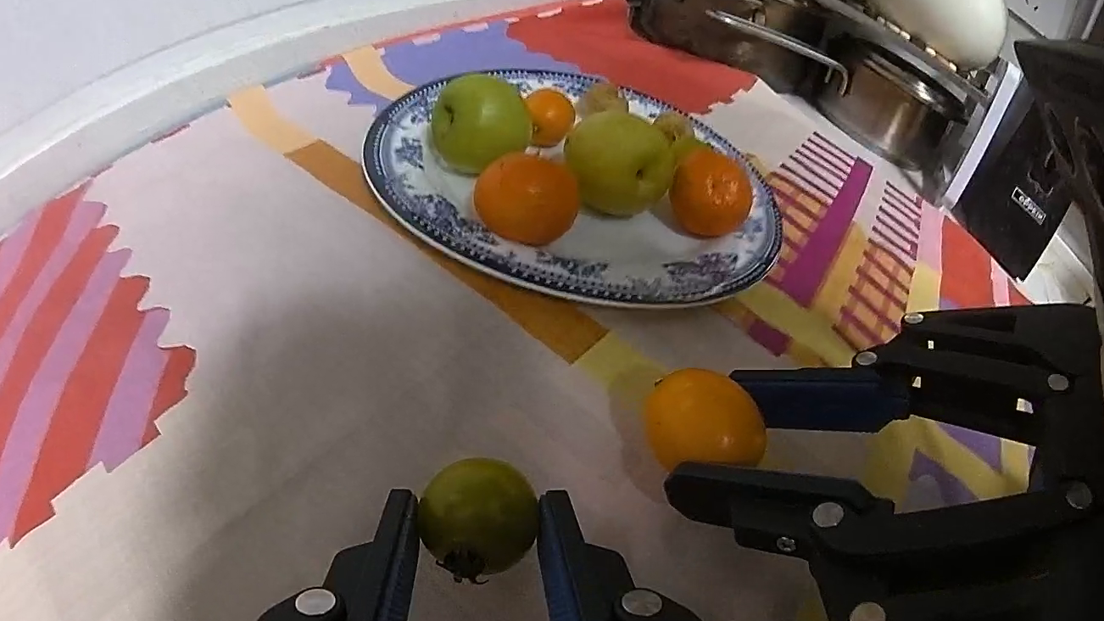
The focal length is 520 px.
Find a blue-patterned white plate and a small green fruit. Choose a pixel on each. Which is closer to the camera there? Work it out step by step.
Blue-patterned white plate: at (704, 282), depth ≈ 19.6 cm
Small green fruit: at (476, 515), depth ≈ 11.1 cm
Depths: 11.1 < 19.6
Answer: small green fruit
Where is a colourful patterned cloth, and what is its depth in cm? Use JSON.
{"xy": [59, 349], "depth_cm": 16.9}
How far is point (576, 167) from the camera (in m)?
0.214
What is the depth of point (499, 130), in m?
0.219
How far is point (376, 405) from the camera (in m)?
0.167
